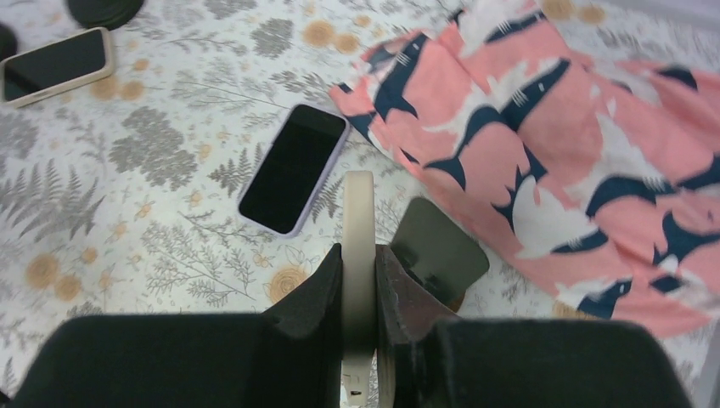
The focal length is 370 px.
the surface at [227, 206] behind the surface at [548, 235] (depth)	4 inches
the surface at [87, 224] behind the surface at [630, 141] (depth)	5 inches
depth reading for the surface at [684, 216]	11 inches
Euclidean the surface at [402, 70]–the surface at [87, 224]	16 inches
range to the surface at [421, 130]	14 inches
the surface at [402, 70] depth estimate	16 inches
